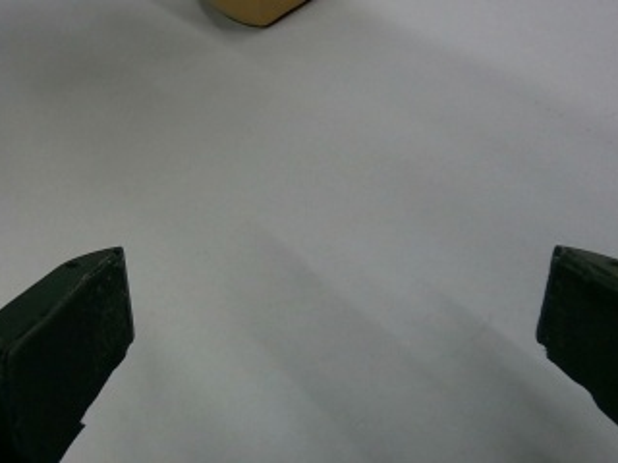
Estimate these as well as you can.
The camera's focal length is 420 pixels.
(1) Need the closer of the point at (383,33) and the point at (194,388) to the camera.
Solution: the point at (194,388)
(2) depth from camera for the point at (512,238)
Use cm. A rough figure will do.
Solution: 14 cm
(3) How much distance lies between the point at (512,238) and the point at (178,299), point to point (cm)? A rough figure will do.
Solution: 11 cm
